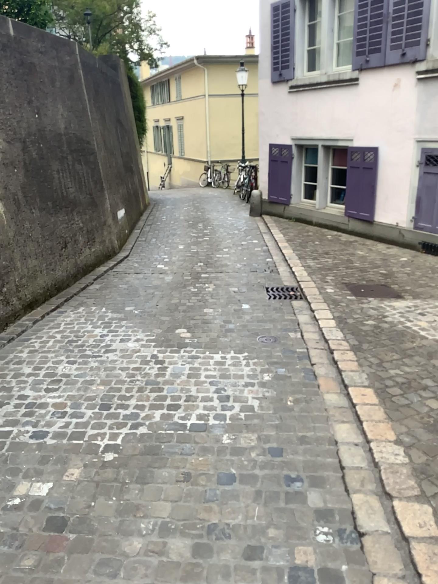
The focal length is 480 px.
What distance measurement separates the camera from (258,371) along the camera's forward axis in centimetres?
335

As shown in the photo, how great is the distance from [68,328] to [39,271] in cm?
92

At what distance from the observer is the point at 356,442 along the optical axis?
2.52 meters

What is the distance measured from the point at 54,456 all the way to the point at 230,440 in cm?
90

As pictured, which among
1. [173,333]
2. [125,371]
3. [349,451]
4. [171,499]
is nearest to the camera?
[171,499]

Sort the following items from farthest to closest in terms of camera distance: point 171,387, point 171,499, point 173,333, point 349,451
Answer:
1. point 173,333
2. point 171,387
3. point 349,451
4. point 171,499

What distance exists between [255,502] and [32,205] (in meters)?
3.64

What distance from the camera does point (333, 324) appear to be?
412cm

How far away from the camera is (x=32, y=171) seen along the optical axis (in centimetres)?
472

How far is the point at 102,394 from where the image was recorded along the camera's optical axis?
3.02 meters

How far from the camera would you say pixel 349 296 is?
193 inches

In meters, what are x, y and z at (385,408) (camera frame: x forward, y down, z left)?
(2.81, 0.72, -0.98)

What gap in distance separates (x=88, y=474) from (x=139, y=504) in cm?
33

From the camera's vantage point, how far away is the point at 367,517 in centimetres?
204

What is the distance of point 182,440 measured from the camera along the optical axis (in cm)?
256

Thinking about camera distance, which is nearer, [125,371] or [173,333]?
[125,371]

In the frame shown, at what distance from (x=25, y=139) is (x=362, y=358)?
12.0ft

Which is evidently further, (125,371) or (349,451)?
(125,371)

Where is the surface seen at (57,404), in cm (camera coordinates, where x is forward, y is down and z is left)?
(292, 71, 97)

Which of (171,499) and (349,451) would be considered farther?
(349,451)

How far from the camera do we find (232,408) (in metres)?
2.88

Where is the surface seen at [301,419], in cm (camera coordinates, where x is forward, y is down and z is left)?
(276, 77, -48)

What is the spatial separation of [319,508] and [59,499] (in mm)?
1140
